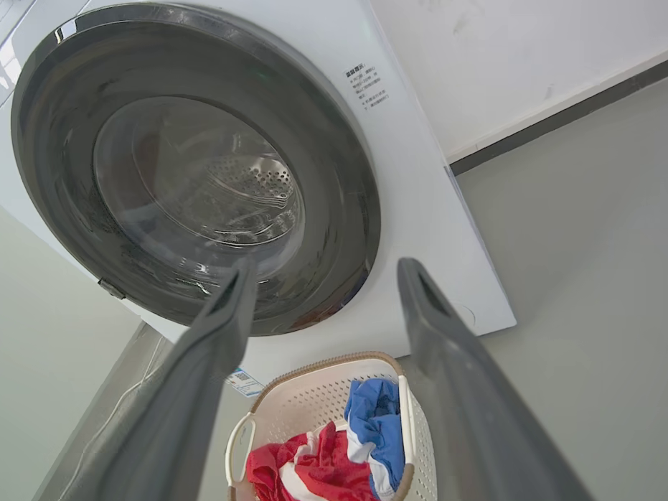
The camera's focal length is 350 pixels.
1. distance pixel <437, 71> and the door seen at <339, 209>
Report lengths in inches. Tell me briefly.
roughly 26.4 inches
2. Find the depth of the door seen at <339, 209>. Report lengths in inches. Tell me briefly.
Roughly 17.0 inches from the viewpoint.
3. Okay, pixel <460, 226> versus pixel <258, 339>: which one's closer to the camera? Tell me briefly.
Looks like pixel <460, 226>.
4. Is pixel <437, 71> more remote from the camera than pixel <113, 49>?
Yes.
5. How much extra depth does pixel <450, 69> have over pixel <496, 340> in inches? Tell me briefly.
Roughly 9.9 inches.
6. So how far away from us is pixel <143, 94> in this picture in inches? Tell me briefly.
Close to 15.2 inches.
